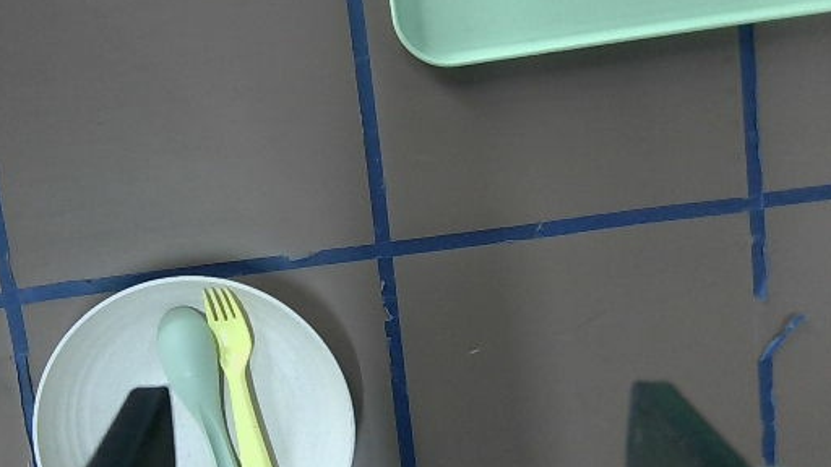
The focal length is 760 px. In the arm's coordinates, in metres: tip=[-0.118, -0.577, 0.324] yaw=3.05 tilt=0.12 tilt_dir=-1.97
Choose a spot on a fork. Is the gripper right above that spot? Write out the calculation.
Fork: pixel (228, 321)
Going straight down, the gripper lands at: (356, 237)
Offset right in the picture ≈ -0.083 m
Offset up in the picture ≈ -0.052 m
Picture right, in the arm's axes = (cos(yaw), sin(yaw)) = (cos(3.05), sin(3.05)) = (-0.996, 0.091)
Picture up, in the arm's axes = (-sin(yaw), cos(yaw)) = (-0.091, -0.996)
Move = offset right × picture right + offset up × picture up = -0.083 × (-0.996, 0.091) + (-0.052) × (-0.091, -0.996) = (0.087, 0.044) m
Target = tip + move = (-0.118, -0.577) + (0.087, 0.044) = (-0.031, -0.533) m
Length of the move = √(0.087² + 0.044²) = 0.097 m
Lined up (within 0.02 m)? 0.097 ≥ 0.02, so no
